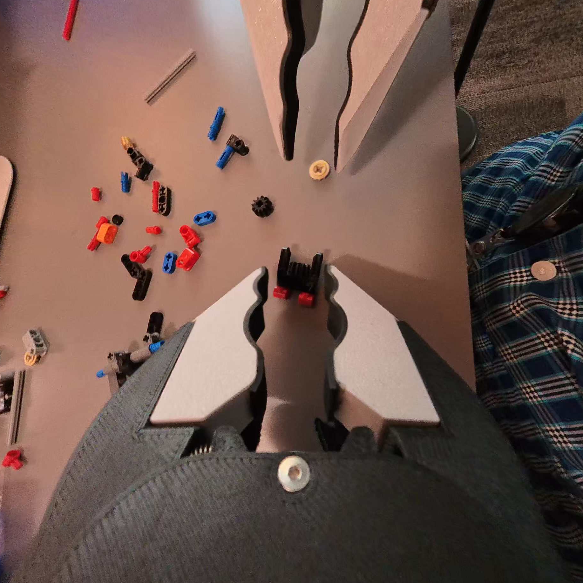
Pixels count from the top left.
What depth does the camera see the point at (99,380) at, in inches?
Maybe 7.4 inches.
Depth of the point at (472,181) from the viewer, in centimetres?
It's about 25.9 centimetres away.
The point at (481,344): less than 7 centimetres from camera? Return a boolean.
false
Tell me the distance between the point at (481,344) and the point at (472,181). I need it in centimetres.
Around 19.0 centimetres, point to point.
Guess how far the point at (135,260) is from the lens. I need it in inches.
That's 7.4 inches.
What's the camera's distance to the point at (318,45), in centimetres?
Looks like 18.2 centimetres.
